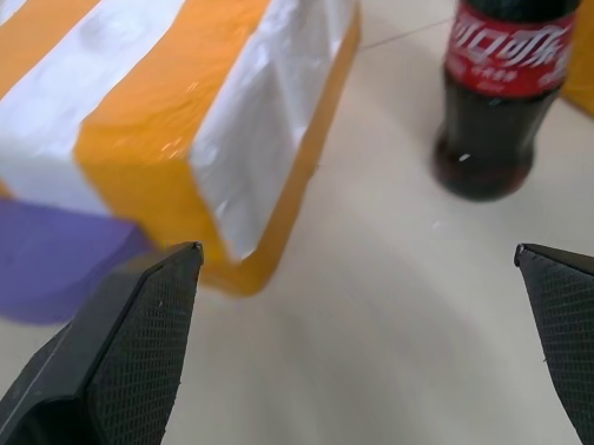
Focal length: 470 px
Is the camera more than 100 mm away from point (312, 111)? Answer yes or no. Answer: Yes
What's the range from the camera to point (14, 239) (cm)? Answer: About 22.1 cm
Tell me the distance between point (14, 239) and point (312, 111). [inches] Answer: About 6.6 in
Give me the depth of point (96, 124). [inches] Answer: About 7.4 in
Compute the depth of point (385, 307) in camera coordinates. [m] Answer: About 0.227 m
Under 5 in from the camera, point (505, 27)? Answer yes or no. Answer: No
